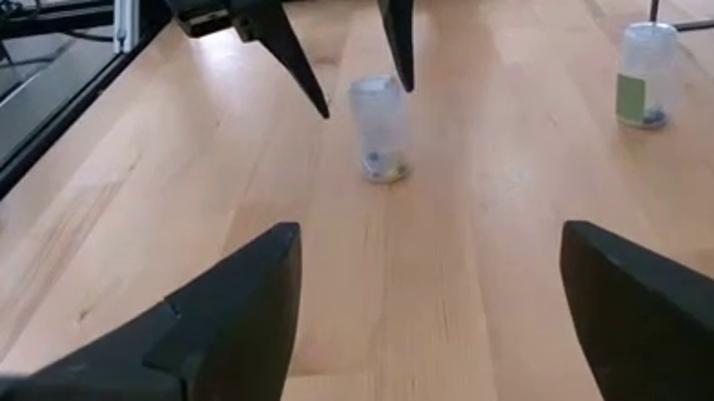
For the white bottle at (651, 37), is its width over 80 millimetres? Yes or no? No.
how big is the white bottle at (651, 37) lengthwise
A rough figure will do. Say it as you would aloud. Sixty-five millimetres.
